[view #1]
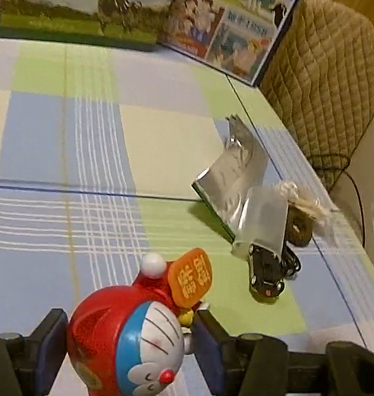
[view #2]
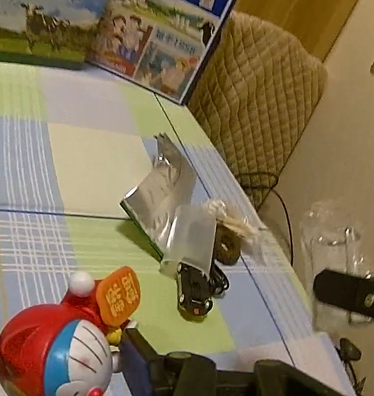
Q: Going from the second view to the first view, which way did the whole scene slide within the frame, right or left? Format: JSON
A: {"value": "right"}
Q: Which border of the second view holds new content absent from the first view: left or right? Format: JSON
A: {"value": "right"}
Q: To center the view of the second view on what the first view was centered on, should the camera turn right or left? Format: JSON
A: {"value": "left"}
